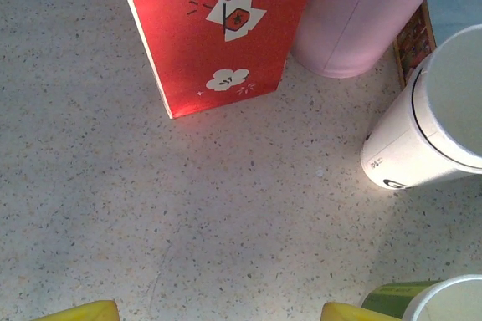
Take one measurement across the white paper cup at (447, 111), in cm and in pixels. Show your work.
Actual size ≈ 6.8 cm
Opposite edges: (447, 39), (447, 156)
Size in pixels = 156 − 39 = 117 px
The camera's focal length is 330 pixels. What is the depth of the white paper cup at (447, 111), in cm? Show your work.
Distance = focal length × actual size ÷ size in pixels = 330 × 6.8 ÷ 117 = 19.2 cm
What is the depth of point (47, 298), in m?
0.297
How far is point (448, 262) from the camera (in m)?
0.288
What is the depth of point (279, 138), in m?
0.316
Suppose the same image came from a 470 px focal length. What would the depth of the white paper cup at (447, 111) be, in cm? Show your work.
Distance = focal length × actual size ÷ size in pixels = 470 × 6.8 ÷ 117 = 27.3 cm
